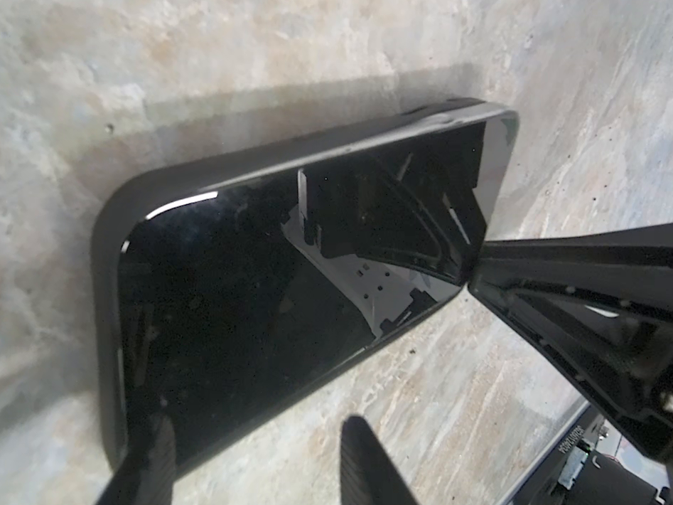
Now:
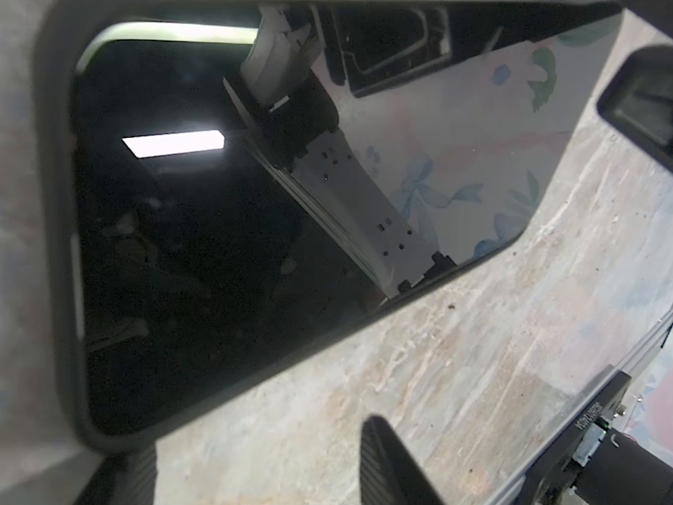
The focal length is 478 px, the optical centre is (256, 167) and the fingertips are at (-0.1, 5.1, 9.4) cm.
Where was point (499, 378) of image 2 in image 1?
[469, 409]
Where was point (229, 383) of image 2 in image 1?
[226, 430]
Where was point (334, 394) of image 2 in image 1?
[314, 434]
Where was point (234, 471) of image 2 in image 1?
out of view
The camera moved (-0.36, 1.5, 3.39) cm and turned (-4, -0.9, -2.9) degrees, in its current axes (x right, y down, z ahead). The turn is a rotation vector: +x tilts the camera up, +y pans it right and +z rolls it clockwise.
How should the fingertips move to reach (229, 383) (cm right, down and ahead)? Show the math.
In image 1: (226, 430)
Lens distortion: small
Corrected for the turn = (226, 430) rotated by (4, 0.9, 2.9) degrees = (222, 386)
Shift in x = 222 - 229 = -7 px, too small to triangulate
Depth: about 9.1 cm
Right of the camera: about -0.5 cm
Down from the camera: about 3.8 cm
From the fingertips = (right, down, depth) - fingertips = (-0.5, 3.8, 9.1) - (-0.1, 5.1, 9.4) = (-0.4, -1.3, -0.3) cm
If I closed now, would that point be between the fingertips? maybe
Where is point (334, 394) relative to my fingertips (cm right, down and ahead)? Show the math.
In image 1: (314, 434)
Lens distortion: small
Corrected for the turn = (314, 434) rotated by (4, 0.9, 2.9) degrees = (307, 395)
Shift in x = 307 - 334 = -27 px
Pixels from centre = 307 - 256 = 51 px
Depth = (focal length * move right - pixels from centre * move ahead) / shift = (478 * (-0.36) - 51 * 3.39) / (-27) = (-172.08 - 172.89) / (-27) = -344.97 / (-27) = 12.8 cm
Right of the camera: about 2.1 cm
Down from the camera: about 5.7 cm
From the fingertips = (right, down, depth) - fingertips = (2.1, 5.7, 12.8) - (-0.1, 5.1, 9.4) = (2.2, 0.6, 3.4) cm
If I closed now, would that point be between the fingertips? no
